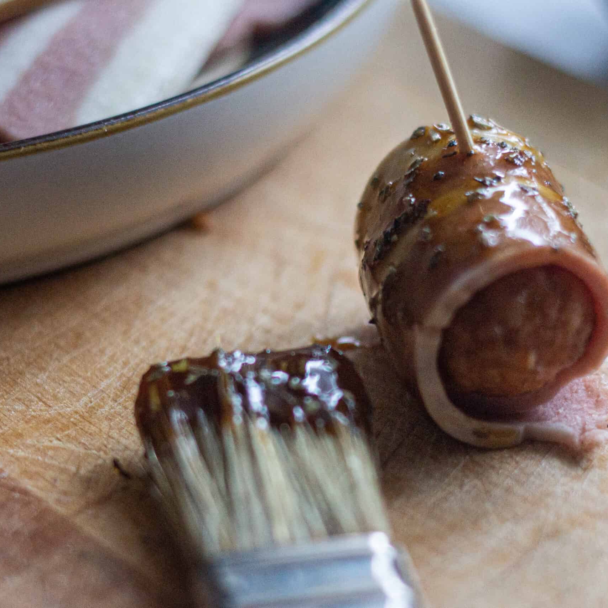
How about the glazed bacon wrap, does it exceed 0.02 m across? Answer: yes
Report the depth value at the glazed bacon wrap. In m, please. Answer: 0.195 m
I'd like the real length of the glazed bacon wrap, please. In m, please. Answer: 0.052 m
The brush bristle — how wide is it in reality? In m, please. Answer: 0.036 m
